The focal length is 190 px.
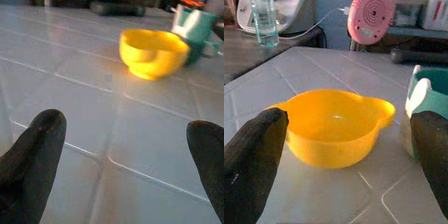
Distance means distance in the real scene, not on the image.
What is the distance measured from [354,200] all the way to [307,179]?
4.9cm

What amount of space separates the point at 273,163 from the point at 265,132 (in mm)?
15

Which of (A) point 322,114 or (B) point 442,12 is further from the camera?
(B) point 442,12

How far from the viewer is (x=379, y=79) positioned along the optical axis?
409mm

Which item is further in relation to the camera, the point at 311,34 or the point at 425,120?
the point at 311,34

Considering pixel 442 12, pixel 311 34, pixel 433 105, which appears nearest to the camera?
pixel 433 105

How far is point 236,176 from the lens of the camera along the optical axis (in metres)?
0.057

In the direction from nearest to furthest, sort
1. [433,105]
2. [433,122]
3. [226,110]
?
[433,122]
[433,105]
[226,110]

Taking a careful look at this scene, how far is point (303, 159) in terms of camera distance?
0.179 m

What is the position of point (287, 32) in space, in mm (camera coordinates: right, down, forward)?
(-186, -303, 717)

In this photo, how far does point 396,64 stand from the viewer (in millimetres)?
502

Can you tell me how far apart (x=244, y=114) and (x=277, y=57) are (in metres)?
0.292

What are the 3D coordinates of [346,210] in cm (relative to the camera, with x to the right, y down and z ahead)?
(0.9, 8.4, 16.1)

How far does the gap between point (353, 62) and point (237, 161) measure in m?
0.472

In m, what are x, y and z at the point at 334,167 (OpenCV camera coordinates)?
(-0.001, 0.051, 0.176)

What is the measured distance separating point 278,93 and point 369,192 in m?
0.232

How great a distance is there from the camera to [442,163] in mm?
71

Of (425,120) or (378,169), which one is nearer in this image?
(425,120)

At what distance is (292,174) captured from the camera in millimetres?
190

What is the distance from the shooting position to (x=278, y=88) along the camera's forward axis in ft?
1.164

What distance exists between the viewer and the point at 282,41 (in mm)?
653

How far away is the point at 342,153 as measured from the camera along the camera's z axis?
0.165 metres
